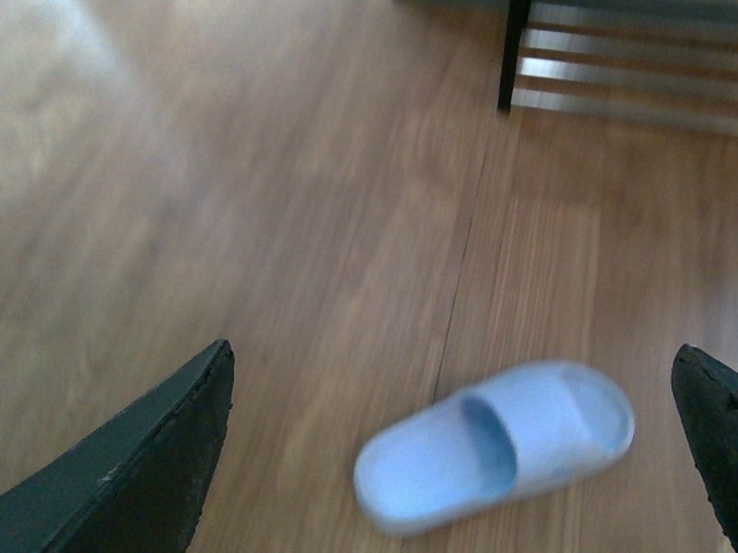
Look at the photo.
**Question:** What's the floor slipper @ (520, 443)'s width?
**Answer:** Roughly 9.2 cm

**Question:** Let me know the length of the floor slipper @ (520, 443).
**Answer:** Roughly 24.6 cm

